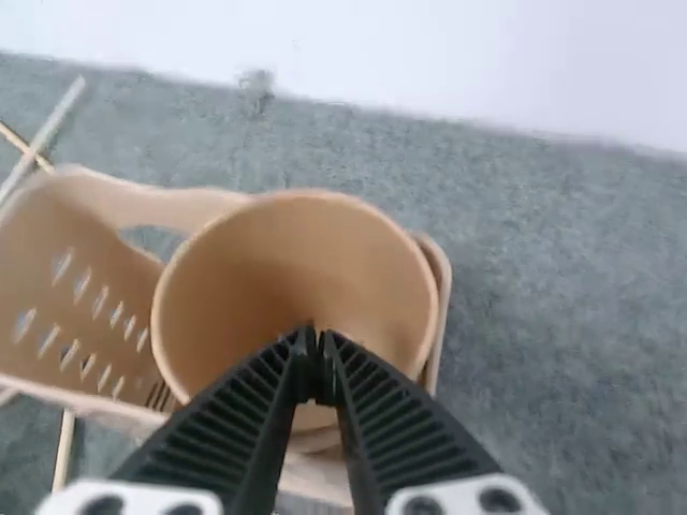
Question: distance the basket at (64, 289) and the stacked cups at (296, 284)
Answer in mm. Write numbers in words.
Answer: Ninety-five millimetres

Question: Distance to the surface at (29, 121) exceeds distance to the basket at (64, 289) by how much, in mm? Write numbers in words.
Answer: Two hundred sixteen millimetres

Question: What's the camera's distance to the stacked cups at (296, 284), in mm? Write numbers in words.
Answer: One hundred eighty-three millimetres

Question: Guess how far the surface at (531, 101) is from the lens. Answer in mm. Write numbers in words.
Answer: Three hundred eighty-five millimetres

